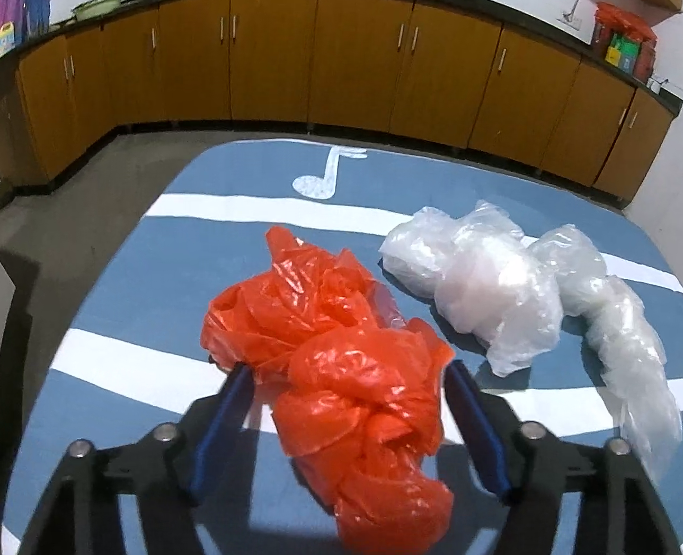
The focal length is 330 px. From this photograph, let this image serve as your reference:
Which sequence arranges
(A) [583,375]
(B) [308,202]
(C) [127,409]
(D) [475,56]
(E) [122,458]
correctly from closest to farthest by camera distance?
(E) [122,458] < (C) [127,409] < (A) [583,375] < (B) [308,202] < (D) [475,56]

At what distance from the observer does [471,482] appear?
11.0cm

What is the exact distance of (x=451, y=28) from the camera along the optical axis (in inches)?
37.89

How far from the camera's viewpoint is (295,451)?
0.266ft

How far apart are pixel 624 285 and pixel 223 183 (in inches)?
11.61

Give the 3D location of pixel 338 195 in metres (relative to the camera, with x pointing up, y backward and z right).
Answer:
(0.061, -0.237, -0.003)

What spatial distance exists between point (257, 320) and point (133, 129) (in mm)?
1946

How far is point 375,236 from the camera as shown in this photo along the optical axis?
0.209 metres

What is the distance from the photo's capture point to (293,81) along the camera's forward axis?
122.1 cm

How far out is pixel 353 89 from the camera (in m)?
1.232

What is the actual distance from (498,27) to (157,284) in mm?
1459

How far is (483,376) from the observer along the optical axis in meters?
0.146

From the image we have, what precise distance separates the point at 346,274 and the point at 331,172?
0.173 m

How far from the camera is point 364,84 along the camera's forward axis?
1.205 m

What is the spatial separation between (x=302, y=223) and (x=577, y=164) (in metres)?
1.730

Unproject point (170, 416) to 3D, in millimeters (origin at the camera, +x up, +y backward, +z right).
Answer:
(-60, -118, -75)

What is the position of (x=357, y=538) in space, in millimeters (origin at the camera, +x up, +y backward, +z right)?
(-75, -72, 4)

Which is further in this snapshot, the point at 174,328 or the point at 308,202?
the point at 308,202

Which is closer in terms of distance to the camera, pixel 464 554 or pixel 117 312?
pixel 464 554

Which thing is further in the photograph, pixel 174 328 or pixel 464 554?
pixel 174 328

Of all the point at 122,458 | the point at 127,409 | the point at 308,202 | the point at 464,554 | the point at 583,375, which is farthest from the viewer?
the point at 308,202

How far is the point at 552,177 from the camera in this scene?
1426 mm

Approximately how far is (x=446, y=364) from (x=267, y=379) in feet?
0.210
